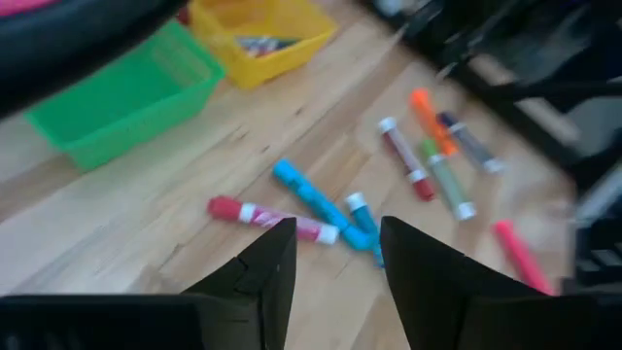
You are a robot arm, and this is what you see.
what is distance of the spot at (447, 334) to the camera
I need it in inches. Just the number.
2.6
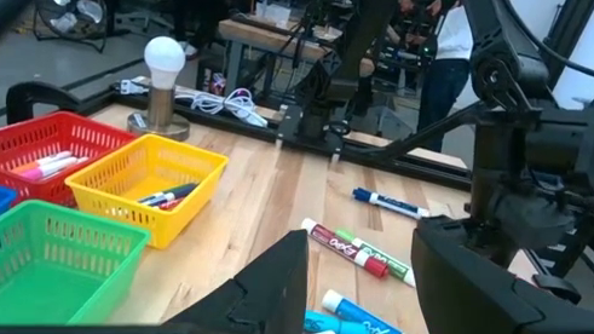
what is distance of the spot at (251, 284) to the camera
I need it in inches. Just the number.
2.8
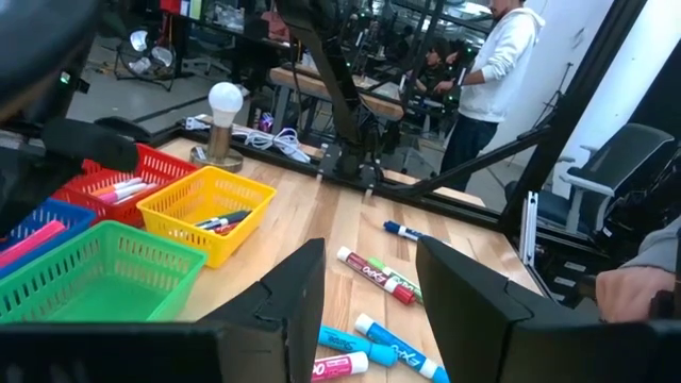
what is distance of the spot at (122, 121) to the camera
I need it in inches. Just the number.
23.3
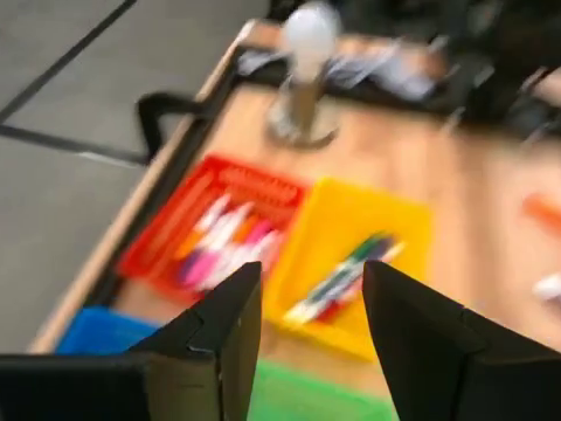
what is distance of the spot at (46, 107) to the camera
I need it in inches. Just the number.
69.8
